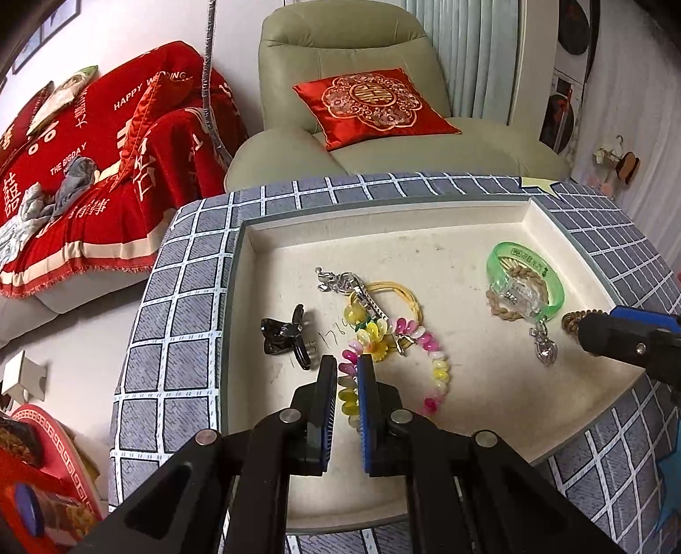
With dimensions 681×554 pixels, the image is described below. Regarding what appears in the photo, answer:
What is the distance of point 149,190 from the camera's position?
54.9 cm

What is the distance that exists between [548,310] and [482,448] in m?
0.150

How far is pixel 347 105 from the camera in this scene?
27.01 inches

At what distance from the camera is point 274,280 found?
0.673ft

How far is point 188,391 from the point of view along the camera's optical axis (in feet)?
0.479

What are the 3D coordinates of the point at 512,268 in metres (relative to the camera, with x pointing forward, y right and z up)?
(0.188, 0.138, 0.009)

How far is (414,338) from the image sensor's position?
0.161 meters

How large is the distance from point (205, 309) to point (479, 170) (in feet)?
2.049

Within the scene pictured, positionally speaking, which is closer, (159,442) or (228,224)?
(159,442)

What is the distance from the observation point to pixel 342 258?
219 mm

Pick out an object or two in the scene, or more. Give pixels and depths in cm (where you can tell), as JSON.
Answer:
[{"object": "red blanket", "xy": [139, 204], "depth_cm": 56.3}, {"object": "green bangle", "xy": [522, 274]}, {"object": "silver heart pendant", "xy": [544, 345], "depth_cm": 14.7}, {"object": "red cushion", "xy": [372, 104], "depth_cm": 68.4}, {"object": "cream tray", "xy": [434, 238], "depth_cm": 23.2}, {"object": "black hair clip", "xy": [284, 334], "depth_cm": 15.3}]

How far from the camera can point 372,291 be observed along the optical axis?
0.192 m

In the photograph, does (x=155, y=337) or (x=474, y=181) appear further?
(x=474, y=181)

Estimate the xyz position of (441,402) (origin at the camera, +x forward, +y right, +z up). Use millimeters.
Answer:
(135, 57, -71)

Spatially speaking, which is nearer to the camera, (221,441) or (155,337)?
(221,441)

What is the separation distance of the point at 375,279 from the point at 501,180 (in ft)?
0.923

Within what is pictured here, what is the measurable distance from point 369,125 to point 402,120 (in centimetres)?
10.7

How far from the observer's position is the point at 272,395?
0.144m
